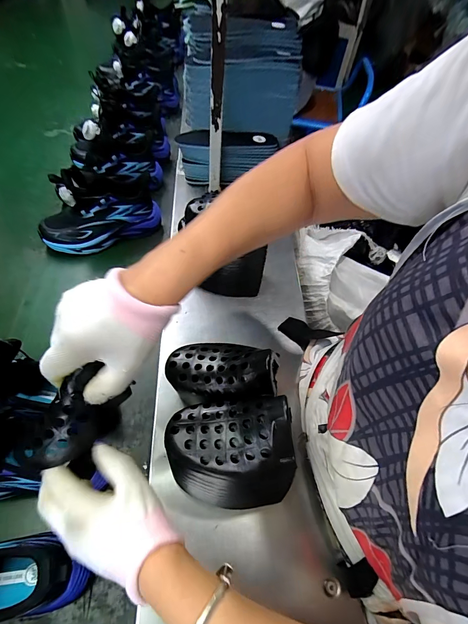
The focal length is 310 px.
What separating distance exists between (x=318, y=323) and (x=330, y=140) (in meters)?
0.499

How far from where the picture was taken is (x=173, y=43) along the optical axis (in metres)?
1.212

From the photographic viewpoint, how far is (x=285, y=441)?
0.876ft

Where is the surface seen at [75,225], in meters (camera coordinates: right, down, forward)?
(-0.285, -0.141, 0.585)

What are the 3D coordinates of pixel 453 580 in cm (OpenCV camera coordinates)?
(11.0, 13.5, 13.3)

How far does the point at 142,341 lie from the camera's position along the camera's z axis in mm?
243

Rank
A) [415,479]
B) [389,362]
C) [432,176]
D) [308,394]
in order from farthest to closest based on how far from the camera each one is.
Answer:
[308,394], [432,176], [389,362], [415,479]

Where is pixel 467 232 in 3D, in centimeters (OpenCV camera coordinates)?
(13.5, -4.1, 19.6)

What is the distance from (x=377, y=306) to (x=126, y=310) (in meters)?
0.184

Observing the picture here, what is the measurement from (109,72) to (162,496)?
1.145 meters

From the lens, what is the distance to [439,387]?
18.2cm

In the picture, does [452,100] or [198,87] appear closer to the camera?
[452,100]

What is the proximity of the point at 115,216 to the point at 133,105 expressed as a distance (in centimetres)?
38.0

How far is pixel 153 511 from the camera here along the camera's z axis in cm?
22.1

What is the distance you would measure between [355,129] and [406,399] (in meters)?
0.214

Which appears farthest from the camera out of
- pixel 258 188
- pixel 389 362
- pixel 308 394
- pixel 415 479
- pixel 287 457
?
pixel 308 394

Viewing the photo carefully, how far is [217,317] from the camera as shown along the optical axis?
19.98 inches

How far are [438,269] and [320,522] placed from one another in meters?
0.320

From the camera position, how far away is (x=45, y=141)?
0.824 meters

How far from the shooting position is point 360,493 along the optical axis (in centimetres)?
23.7

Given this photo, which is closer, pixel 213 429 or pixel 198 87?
pixel 213 429

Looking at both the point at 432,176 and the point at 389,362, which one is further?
the point at 432,176

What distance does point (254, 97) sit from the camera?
0.693m
